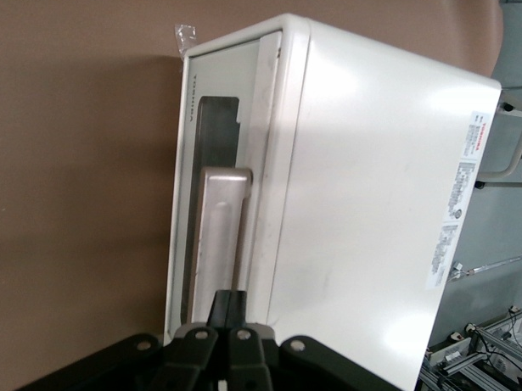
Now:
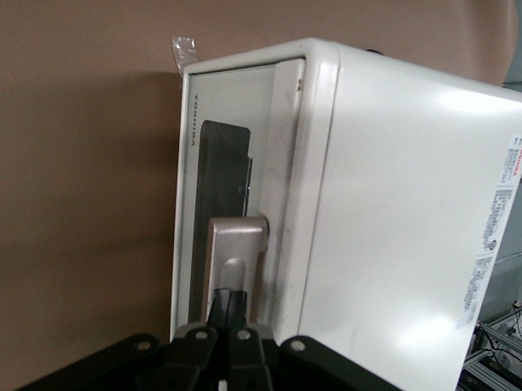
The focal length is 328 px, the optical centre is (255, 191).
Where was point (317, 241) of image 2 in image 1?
[292, 187]
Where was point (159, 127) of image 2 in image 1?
[161, 107]
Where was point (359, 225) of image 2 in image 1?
[329, 178]
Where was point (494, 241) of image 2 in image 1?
[459, 210]
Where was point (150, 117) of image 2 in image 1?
[153, 97]
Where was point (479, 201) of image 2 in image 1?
[443, 170]
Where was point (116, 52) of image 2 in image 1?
[124, 36]
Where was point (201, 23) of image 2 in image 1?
[202, 13]
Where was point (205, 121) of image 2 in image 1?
[202, 97]
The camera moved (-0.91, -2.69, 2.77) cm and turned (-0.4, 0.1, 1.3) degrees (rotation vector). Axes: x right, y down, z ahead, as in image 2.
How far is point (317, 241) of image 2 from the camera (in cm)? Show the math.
In image 1: (292, 187)
Lens distortion: small
Corrected for the turn = (292, 187) rotated by (0.4, -0.1, -1.3) degrees = (291, 184)
Disparity in y = 184 - 241 = -57 px
Pixels from centre = 184 - 191 = -7 px
Depth = (focal length * move down - pixels from centre * move ahead) / disparity = (328 * (-2.69) - (-7) * 2.77) / (-57) = (-882.32 - (-19.39)) / (-57) = -862.93 / (-57) = 15.1 cm
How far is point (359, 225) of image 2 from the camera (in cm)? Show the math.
In image 1: (329, 178)
Lens distortion: small
Corrected for the turn = (329, 178) rotated by (0.4, -0.1, -1.3) degrees = (328, 174)
Disparity in y = 174 - 225 = -51 px
Pixels from centre = 174 - 191 = -17 px
Depth = (focal length * move down - pixels from centre * move ahead) / disparity = (328 * (-2.69) - (-17) * 2.77) / (-51) = (-882.32 - (-47.09)) / (-51) = -835.23 / (-51) = 16.4 cm
